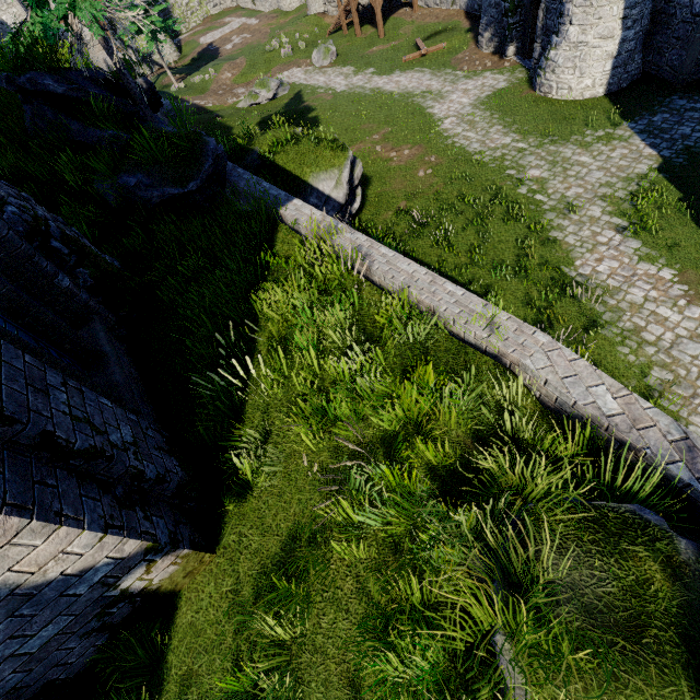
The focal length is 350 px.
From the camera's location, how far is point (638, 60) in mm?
15344

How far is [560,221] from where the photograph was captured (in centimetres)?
1214

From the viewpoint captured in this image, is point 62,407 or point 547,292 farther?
point 547,292

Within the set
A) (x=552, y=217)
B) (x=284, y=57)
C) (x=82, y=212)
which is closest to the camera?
(x=82, y=212)

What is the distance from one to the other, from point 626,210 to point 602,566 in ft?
43.1

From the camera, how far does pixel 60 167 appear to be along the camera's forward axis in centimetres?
809

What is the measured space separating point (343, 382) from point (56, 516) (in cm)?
298

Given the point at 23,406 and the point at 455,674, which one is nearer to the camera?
the point at 23,406

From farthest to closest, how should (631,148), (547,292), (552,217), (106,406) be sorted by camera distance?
(631,148), (552,217), (547,292), (106,406)

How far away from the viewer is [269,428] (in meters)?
4.59

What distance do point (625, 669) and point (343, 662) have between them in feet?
6.90

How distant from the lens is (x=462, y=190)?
14.6m

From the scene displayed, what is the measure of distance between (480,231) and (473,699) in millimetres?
13011

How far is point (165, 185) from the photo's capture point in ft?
25.1

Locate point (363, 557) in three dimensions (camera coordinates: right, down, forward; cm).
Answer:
(14, 206, 348)

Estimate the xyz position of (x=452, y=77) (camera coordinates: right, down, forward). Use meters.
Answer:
(6.18, -16.50, 21.16)

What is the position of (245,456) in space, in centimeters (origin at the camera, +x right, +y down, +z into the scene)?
(-126, 128, 421)

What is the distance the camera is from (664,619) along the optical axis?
2359mm

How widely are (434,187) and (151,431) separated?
15.0 meters

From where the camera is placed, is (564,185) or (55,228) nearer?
(55,228)

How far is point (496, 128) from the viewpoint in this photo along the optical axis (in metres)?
16.6

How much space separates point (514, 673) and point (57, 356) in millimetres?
5361

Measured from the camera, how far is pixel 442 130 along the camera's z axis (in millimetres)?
17812
